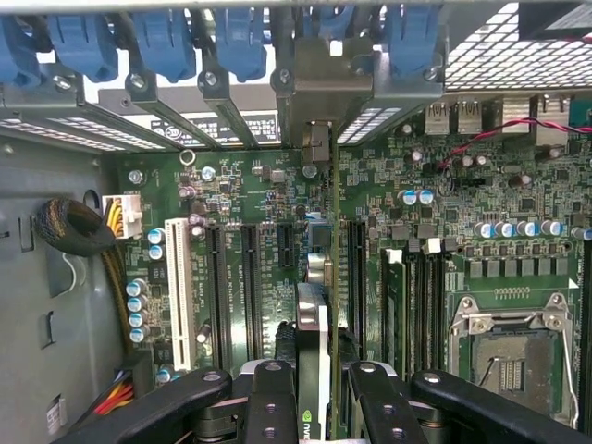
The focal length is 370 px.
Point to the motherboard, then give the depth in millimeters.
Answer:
[518,185], 207 millimeters

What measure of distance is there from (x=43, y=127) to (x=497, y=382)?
268mm

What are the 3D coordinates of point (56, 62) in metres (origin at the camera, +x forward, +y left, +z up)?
(0.097, 0.064, 0.044)

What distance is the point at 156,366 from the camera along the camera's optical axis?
8.43 inches

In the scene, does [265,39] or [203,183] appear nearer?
[265,39]

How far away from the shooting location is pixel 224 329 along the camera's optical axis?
0.216 metres

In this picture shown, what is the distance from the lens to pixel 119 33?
3.68 inches

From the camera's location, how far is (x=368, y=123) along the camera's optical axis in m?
0.142

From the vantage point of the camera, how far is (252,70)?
9.3 cm

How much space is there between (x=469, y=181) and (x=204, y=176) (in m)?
0.150

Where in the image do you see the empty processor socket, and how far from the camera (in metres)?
(504, 356), 0.221 metres

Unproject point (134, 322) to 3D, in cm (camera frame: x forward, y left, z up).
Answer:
(20.9, 9.2, -5.5)

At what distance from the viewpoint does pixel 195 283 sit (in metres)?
0.214

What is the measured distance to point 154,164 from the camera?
20.8cm

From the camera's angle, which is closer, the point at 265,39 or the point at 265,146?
the point at 265,39

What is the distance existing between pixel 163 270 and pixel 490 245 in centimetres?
19.4

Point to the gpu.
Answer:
(313, 324)

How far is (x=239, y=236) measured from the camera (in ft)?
0.699

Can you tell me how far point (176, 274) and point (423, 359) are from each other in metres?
0.155
